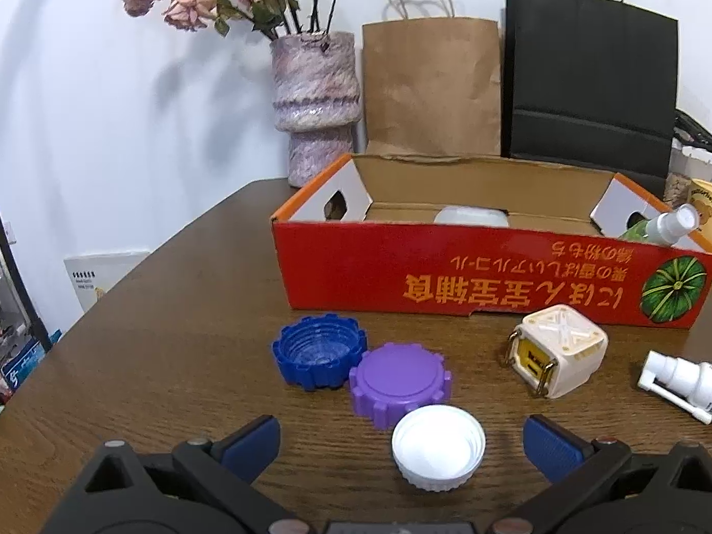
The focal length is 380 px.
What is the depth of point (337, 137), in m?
0.516
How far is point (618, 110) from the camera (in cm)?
41.3
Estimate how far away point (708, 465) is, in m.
0.070
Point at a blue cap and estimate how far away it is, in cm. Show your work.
Position in the image: (319, 350)
Edge pixels: (274, 358), (367, 346)
Apparent size = sqrt((367 - 274)**2 + (358 - 346)**2) = 94 px
Physical size ~ 5.3 cm
Distance = focal length * physical size / apparent size = 380 * 5.3 / 94 = 21.4 cm
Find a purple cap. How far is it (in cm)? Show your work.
Position in the image: (399, 382)
Edge pixels: (351, 403), (443, 358)
Apparent size = sqrt((443 - 351)**2 + (403 - 358)**2) = 102 px
Physical size ~ 5.5 cm
Distance = focal length * physical size / apparent size = 380 * 5.5 / 102 = 20.5 cm
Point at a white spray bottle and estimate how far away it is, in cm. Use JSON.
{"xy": [707, 386], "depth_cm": 17.3}
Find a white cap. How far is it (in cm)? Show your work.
Position in the image: (439, 452)
Edge pixels: (391, 448), (485, 448)
Apparent size = 485 - 391 = 94 px
Physical size ~ 4.2 cm
Distance = focal length * physical size / apparent size = 380 * 4.2 / 94 = 17.0 cm
